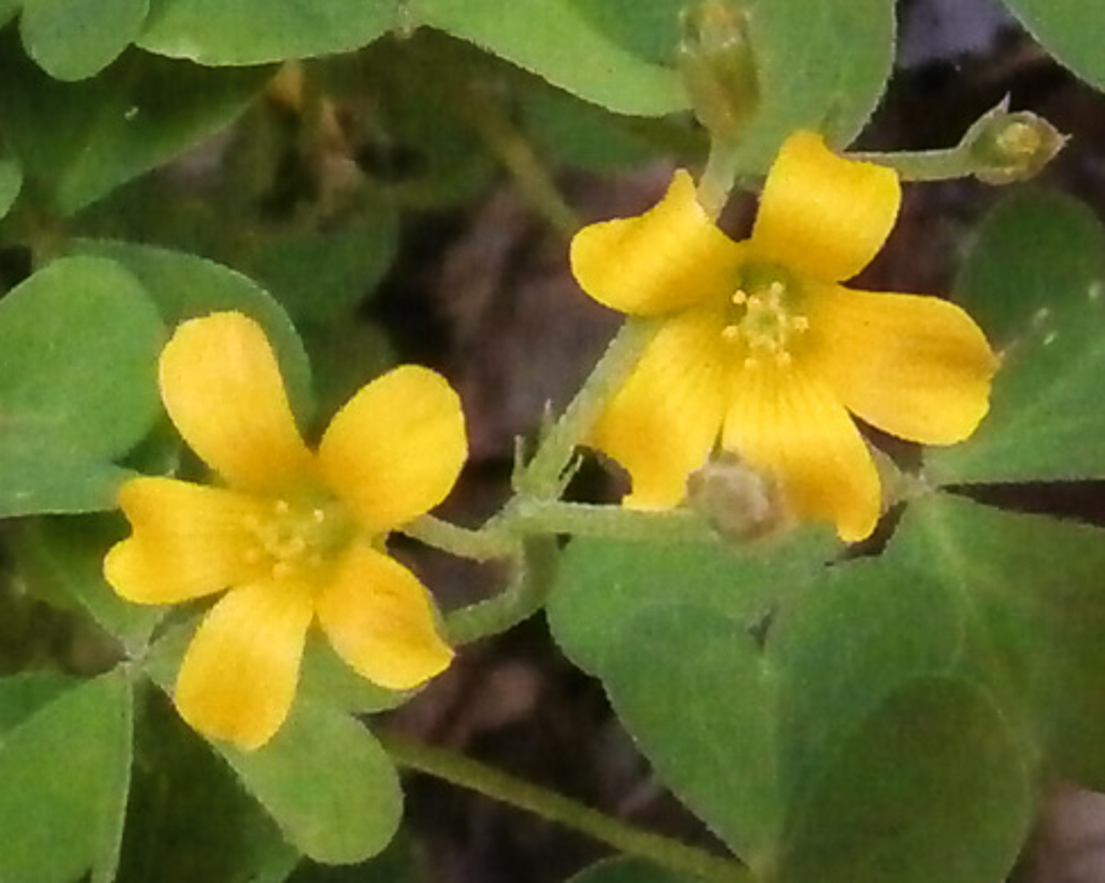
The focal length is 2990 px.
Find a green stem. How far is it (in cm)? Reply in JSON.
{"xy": [585, 410], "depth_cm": 8.2}
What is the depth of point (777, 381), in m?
0.088
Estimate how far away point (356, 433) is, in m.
0.085
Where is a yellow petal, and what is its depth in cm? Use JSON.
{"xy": [669, 410], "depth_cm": 8.6}
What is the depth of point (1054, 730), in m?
0.095
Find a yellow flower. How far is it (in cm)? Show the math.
Location: (286, 526)
Edge pixels: (259, 327), (263, 743)
Apparent size = √((263 - 259)² + (743 - 327)²) = 416 px
Real size ≈ 1.2 cm
Depth = focal length × real size / apparent size = 2990 × 1.2 / 416 = 8.6 cm
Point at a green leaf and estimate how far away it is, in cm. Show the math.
Location: (771, 689)
Edge pixels: (648, 752), (947, 598)
Apparent size = √((947 - 648)² + (752 - 598)²) = 336 px
Real size ≈ 1.1 cm
Depth = focal length × real size / apparent size = 2990 × 1.1 / 336 = 9.8 cm
